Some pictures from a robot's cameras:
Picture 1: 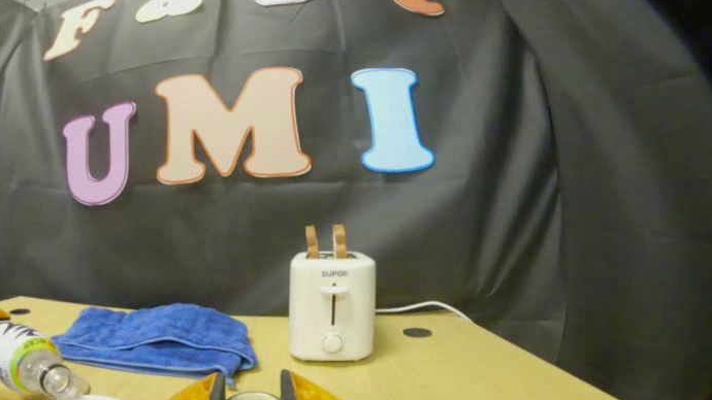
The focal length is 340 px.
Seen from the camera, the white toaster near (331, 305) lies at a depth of 17.1 in.
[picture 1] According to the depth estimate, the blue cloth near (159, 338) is 14.3 in from the camera.
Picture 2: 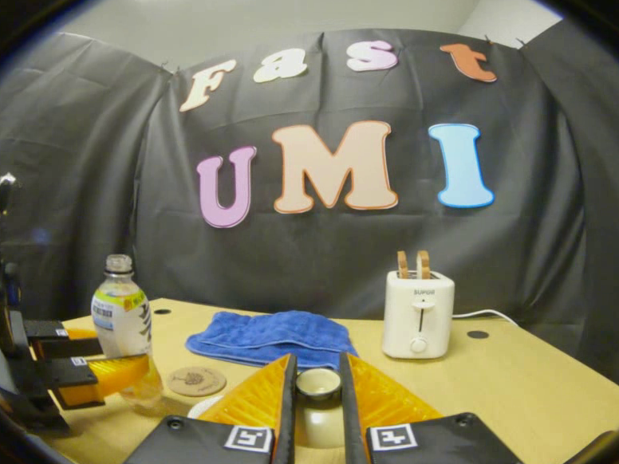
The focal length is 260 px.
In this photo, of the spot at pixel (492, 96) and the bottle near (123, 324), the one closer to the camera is the bottle near (123, 324).
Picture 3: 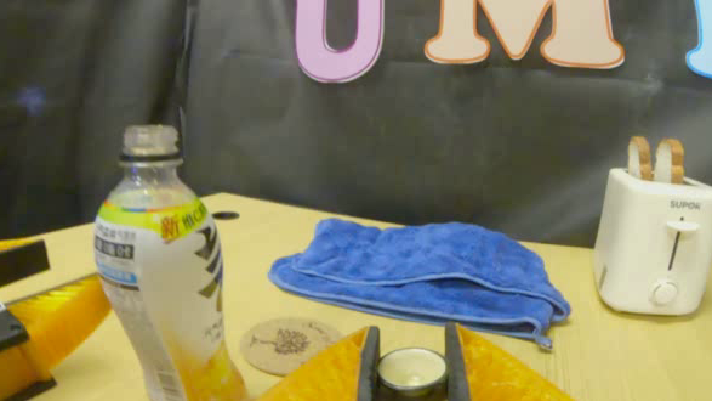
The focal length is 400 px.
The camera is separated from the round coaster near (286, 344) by 13.0 in.
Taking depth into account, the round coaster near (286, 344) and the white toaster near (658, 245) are 15.4 in apart.
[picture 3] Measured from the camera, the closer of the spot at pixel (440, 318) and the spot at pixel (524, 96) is the spot at pixel (440, 318).
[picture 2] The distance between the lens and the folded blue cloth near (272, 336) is 17.5 in.
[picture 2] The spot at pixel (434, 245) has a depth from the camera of 25.9 in.
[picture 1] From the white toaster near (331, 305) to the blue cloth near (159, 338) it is 10.1 in.
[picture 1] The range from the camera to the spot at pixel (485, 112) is 29.2 in.
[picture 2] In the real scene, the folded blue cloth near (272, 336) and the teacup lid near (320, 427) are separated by 15.4 in, point to point.
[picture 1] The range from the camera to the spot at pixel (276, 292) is 28.6 in.
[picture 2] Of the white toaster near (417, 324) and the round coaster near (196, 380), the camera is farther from the white toaster.
